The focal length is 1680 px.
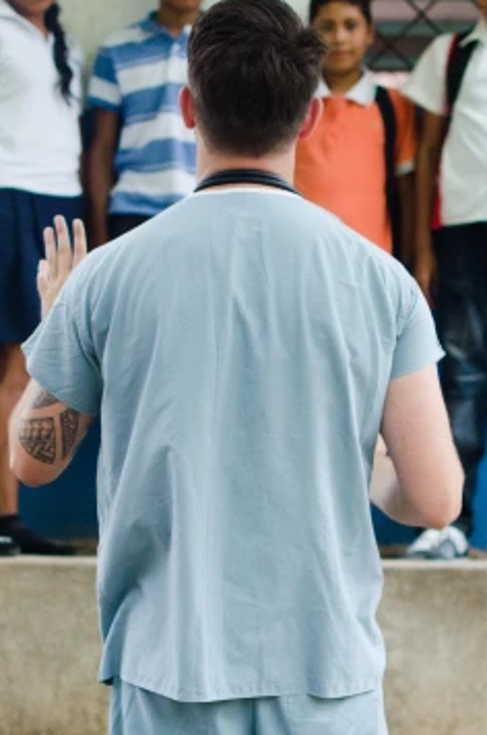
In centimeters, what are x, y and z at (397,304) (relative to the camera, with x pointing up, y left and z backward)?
(9, -22, -236)

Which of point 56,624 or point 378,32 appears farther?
point 378,32

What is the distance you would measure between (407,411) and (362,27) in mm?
2898

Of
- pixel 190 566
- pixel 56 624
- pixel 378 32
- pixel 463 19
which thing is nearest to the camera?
pixel 190 566

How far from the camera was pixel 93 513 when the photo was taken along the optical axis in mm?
5405

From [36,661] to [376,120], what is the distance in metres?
1.96

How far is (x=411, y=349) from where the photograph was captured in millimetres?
2395

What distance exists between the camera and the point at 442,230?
5045 millimetres

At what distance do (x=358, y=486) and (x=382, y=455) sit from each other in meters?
0.10

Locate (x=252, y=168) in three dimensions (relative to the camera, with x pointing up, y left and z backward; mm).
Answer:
(277, -13, -2366)

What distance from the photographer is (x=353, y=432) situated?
7.66ft

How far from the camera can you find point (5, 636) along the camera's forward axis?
14.1 ft

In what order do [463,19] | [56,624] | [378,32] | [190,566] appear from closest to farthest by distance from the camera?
[190,566] < [56,624] < [378,32] < [463,19]

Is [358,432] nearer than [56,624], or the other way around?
[358,432]

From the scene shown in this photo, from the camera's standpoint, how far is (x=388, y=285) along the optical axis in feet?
7.71

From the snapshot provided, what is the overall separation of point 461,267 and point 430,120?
473 mm

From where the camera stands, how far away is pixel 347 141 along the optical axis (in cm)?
509

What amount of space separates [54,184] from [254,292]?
278 centimetres

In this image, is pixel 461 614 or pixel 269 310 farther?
pixel 461 614

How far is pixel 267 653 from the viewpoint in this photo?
2.27 m

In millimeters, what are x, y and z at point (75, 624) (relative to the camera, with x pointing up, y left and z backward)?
(-664, 435, -4303)

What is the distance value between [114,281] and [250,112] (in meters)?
0.30

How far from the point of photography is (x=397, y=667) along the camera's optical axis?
4.33 metres
